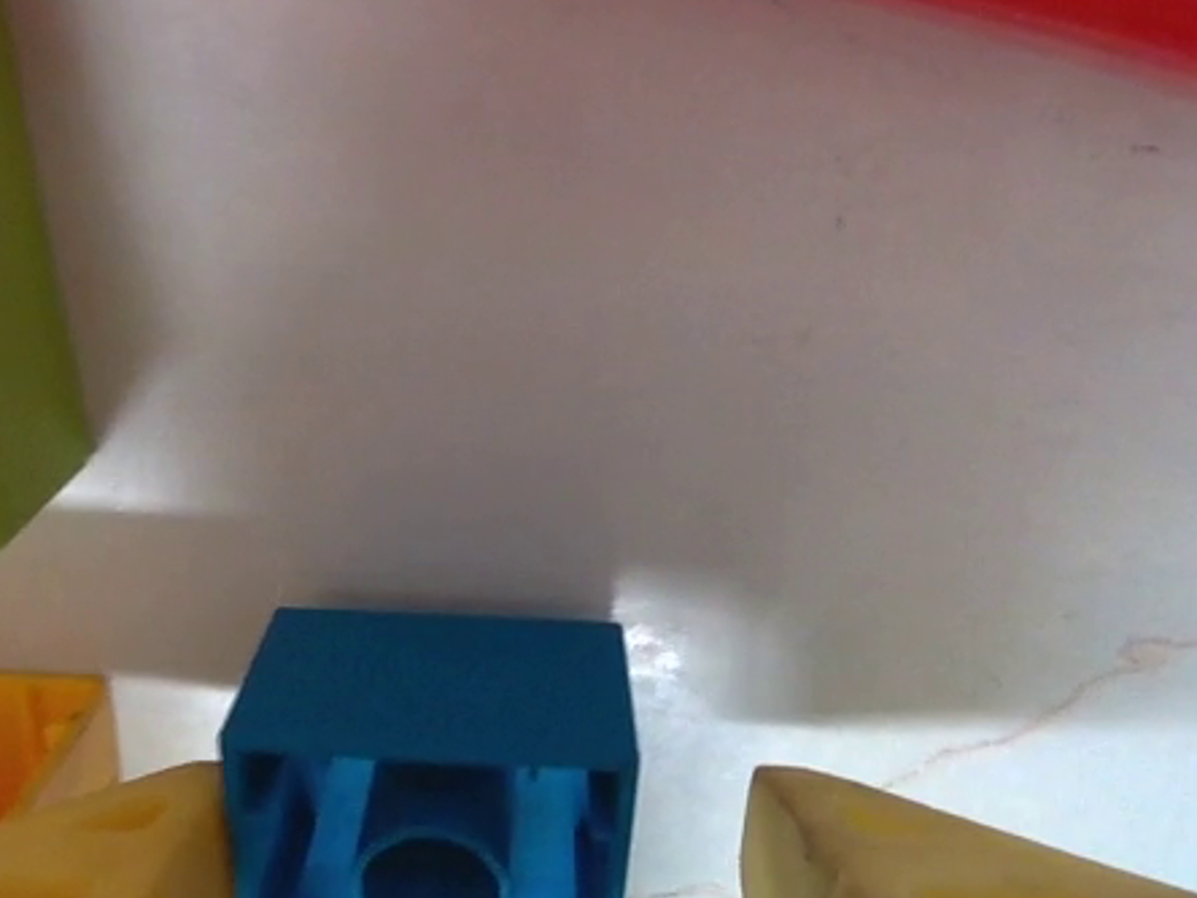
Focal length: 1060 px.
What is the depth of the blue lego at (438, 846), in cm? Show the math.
Physical size ≈ 3.1 cm
Endpoints: (235, 846), (626, 846)
Size in the image = 626 − 235 = 391 px
Distance = focal length × physical size ÷ size in the image = 1060 × 3.1 ÷ 391 = 8.4 cm
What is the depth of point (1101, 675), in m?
0.10
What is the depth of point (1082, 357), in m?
0.09
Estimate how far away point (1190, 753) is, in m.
0.10
